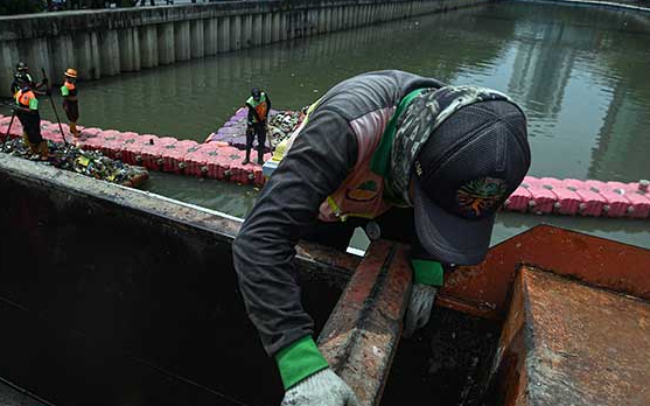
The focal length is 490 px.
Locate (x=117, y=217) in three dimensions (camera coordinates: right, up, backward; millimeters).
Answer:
(-1042, -72, -2409)

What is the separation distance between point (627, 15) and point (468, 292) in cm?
7899

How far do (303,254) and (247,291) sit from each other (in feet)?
2.10

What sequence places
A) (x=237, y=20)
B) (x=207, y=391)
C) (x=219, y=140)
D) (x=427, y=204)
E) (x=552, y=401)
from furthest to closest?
(x=237, y=20)
(x=219, y=140)
(x=207, y=391)
(x=427, y=204)
(x=552, y=401)

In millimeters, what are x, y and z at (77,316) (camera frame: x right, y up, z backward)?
(-1463, -670, -2846)

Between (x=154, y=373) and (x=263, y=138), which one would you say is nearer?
(x=154, y=373)

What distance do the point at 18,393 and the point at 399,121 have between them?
10.3ft

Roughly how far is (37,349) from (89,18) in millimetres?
12293

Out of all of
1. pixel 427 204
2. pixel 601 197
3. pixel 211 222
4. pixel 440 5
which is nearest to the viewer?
pixel 427 204

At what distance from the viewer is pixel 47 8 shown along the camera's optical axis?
13.4 m

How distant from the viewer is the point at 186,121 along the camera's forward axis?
35.0 feet

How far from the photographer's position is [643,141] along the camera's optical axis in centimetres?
1175

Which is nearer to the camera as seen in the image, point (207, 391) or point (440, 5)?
point (207, 391)

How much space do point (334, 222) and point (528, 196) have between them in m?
5.81

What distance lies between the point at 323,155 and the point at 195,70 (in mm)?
15472

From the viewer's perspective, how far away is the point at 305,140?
155 cm

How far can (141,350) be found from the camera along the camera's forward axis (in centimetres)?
272

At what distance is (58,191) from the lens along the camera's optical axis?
250 cm

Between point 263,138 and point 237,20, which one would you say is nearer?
point 263,138

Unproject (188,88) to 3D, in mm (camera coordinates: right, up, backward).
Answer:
(-3868, 3260, -13569)

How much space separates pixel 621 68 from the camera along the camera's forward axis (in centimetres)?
2247

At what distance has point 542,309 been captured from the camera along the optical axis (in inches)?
62.9

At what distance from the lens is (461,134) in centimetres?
148
